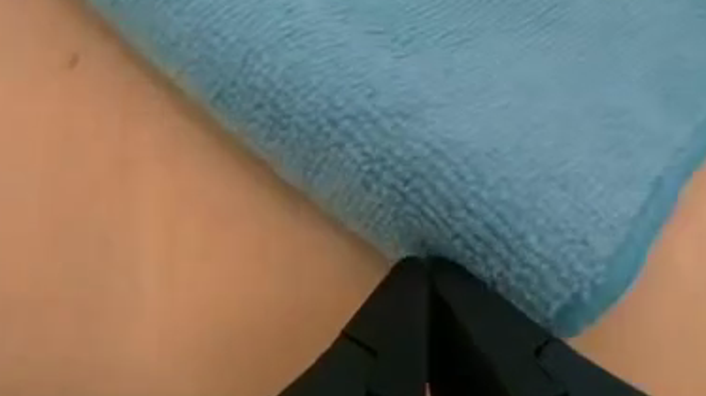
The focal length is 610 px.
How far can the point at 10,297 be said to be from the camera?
0.345 ft

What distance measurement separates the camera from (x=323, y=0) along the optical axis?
122 millimetres

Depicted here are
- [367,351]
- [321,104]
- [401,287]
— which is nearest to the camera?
[367,351]

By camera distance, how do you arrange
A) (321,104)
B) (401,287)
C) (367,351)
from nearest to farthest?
(367,351) → (401,287) → (321,104)

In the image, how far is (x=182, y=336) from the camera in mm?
108

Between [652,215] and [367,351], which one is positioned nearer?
[367,351]

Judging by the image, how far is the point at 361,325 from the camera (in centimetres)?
7.7

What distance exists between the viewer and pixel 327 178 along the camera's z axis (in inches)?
4.45

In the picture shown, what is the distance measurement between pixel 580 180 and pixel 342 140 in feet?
0.153

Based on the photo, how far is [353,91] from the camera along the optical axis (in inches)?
4.47

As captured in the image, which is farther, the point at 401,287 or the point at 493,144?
the point at 493,144

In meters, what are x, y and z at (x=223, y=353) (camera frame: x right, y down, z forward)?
(-0.023, 0.027, 0.108)

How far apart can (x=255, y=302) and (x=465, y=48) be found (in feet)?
0.215

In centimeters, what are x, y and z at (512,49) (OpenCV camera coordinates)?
(3.3, -3.1, 12.6)

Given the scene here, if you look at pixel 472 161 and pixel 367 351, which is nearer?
pixel 367 351

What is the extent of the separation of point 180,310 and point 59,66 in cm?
5.2

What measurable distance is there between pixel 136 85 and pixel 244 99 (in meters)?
0.022

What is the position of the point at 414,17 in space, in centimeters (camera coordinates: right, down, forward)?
(1.3, -3.7, 12.5)

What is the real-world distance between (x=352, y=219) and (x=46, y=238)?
54 millimetres

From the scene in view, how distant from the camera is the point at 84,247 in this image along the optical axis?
10.9 centimetres

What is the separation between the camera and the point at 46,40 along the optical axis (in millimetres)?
117

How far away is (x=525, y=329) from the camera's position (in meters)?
0.076

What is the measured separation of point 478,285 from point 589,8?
0.076 meters
